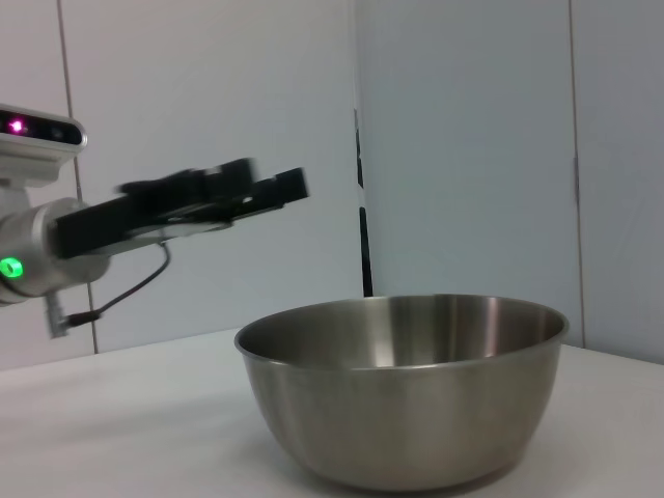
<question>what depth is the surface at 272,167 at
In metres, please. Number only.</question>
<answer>0.883</answer>
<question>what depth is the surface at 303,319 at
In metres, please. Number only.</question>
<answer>0.523</answer>
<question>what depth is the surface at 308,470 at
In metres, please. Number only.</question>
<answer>0.440</answer>
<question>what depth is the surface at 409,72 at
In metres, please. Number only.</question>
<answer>0.861</answer>
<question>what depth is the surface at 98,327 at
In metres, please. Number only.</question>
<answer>0.773</answer>
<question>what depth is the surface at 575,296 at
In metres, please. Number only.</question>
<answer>0.695</answer>
